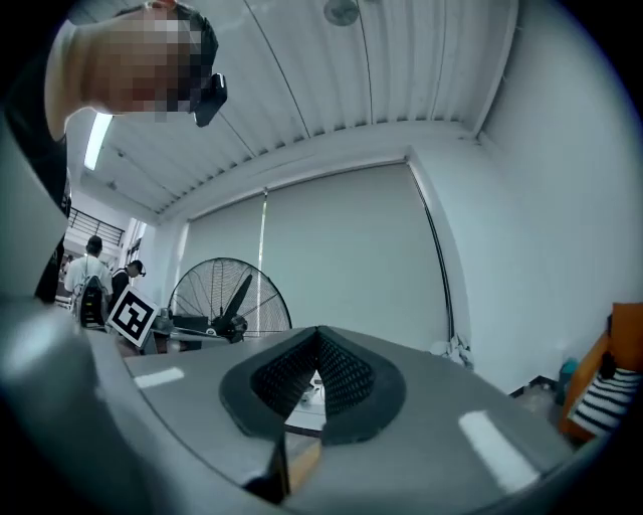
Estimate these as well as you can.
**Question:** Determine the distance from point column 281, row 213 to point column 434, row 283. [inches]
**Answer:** 64.3 in

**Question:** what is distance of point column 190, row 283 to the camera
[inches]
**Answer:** 27.1 in

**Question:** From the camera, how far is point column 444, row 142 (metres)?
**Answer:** 1.123 m

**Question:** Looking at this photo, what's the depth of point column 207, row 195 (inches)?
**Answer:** 70.9 in

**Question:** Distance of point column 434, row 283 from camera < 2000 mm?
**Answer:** Yes

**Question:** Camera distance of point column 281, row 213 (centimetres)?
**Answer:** 163.6 cm

